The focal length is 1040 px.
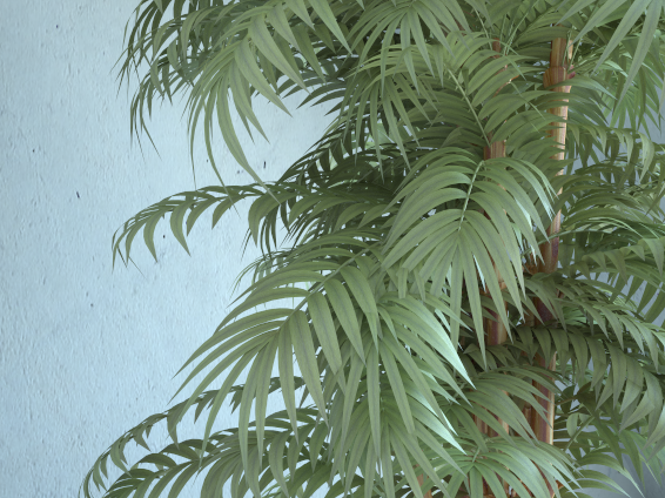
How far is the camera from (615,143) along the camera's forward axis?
4.60 ft

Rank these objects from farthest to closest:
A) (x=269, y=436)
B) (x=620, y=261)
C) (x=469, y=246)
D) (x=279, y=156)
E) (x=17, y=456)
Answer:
(x=279, y=156) → (x=17, y=456) → (x=620, y=261) → (x=269, y=436) → (x=469, y=246)

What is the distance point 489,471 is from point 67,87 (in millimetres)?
1381

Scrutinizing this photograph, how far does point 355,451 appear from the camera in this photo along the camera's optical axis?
893 mm

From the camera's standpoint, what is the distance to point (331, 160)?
156 centimetres

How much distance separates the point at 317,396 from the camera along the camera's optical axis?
88 centimetres

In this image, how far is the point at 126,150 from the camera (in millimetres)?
2139

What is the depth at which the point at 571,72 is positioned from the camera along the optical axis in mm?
1255

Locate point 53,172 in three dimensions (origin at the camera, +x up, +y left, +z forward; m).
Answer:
(0.15, 0.56, 2.04)

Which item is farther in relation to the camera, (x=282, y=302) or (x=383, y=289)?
(x=282, y=302)

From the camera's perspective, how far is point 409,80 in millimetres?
1082

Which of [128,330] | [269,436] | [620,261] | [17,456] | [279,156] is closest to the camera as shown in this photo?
[269,436]

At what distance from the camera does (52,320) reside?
204 cm

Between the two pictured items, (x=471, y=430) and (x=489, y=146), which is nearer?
(x=471, y=430)

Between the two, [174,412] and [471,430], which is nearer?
[471,430]

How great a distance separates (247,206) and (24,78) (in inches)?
22.6

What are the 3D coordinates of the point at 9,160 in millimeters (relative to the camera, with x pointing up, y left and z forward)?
(172, 627, 1988)

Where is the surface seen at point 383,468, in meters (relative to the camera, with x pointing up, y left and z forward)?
(-0.18, -0.04, 0.88)

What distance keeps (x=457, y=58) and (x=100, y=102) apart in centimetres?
122

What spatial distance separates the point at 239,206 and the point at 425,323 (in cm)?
142

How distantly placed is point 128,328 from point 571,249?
113 centimetres

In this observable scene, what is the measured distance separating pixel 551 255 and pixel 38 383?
1.16m

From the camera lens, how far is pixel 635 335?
1130 millimetres
